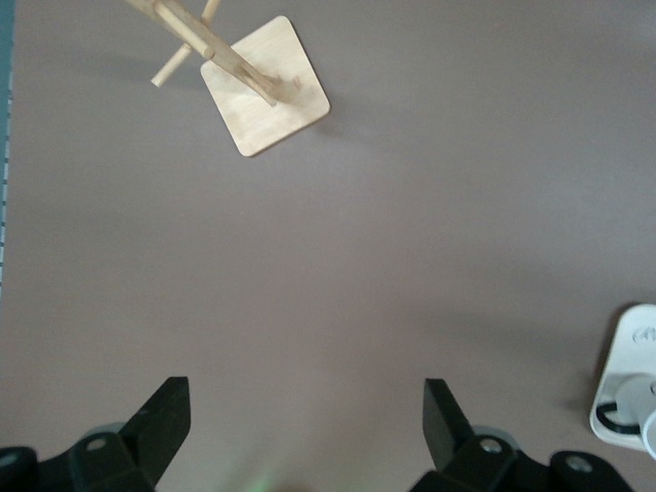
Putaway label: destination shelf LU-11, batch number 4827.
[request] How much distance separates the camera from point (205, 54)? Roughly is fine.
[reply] 0.29 metres
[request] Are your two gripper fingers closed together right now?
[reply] No, they're apart.
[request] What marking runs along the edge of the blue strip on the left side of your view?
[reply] A row of small, evenly spaced dark marks runs along its edge.
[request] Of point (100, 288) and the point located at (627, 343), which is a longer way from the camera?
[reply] point (100, 288)
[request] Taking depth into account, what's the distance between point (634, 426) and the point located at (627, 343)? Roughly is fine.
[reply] 0.11 metres
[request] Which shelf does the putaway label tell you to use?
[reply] Shelf LU-11
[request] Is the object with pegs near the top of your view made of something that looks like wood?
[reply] Yes, it has the pale tan look of wood.
